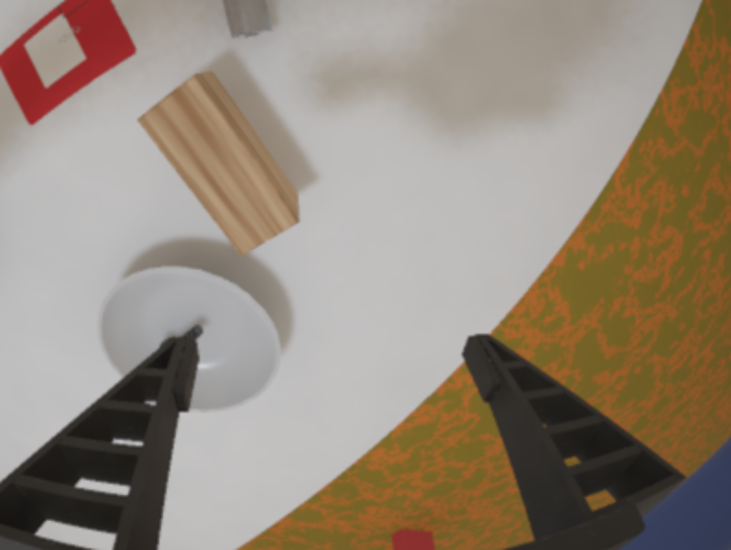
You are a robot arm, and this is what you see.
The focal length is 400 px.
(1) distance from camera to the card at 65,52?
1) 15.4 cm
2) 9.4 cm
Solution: 1)
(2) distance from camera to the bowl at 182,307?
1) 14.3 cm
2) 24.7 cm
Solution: 2)
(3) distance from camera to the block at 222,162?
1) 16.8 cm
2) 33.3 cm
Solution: 1)
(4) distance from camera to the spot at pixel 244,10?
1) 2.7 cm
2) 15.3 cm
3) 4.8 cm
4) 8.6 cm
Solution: 2)
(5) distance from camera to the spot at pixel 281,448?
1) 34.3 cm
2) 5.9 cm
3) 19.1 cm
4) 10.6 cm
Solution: 1)
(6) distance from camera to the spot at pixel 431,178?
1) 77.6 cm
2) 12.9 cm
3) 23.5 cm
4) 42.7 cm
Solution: 3)
